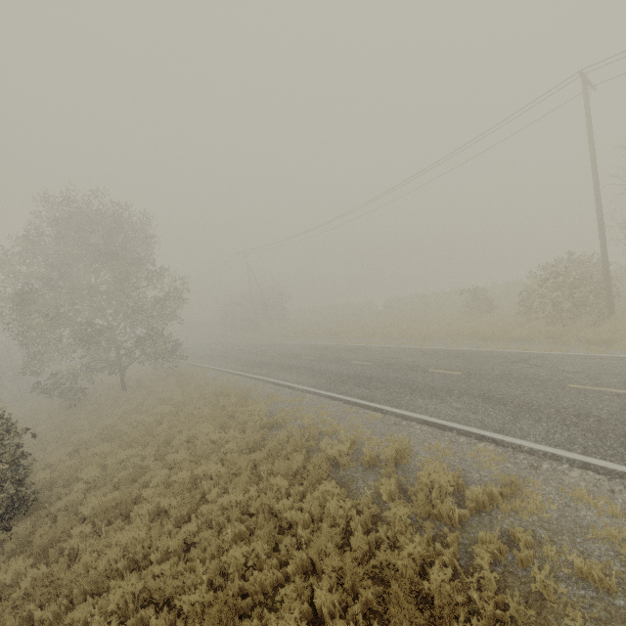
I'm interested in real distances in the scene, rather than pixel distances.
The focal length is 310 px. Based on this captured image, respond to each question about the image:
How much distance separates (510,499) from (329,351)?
15.8 metres

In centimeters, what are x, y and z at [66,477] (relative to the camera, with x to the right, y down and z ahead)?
(-875, 584, 1109)

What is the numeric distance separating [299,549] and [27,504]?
8.21 metres

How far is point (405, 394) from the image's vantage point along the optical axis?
1204 cm

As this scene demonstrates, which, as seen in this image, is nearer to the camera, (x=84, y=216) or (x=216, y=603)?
(x=216, y=603)

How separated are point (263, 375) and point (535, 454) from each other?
14934 mm

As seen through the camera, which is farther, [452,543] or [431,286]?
[431,286]

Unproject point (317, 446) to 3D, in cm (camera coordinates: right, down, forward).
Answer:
(14, 429, 1006)

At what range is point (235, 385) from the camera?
1934cm

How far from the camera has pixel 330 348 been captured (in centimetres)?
2291

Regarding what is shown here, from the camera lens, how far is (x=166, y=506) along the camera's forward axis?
26.8ft

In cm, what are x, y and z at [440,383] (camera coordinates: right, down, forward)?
(497, 276, 1220)

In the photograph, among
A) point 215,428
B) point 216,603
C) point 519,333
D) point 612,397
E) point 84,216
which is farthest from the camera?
point 84,216

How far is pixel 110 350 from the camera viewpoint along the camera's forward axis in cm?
2550

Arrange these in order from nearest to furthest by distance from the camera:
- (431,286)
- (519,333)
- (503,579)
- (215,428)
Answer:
(503,579) < (215,428) < (519,333) < (431,286)

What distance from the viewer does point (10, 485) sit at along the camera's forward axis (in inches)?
344

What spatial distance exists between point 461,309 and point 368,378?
644 inches

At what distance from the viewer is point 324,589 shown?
17.0 ft

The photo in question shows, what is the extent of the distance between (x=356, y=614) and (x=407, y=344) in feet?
53.2

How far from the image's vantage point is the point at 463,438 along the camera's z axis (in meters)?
8.74

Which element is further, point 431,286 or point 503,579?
point 431,286

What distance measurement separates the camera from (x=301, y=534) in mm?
6723
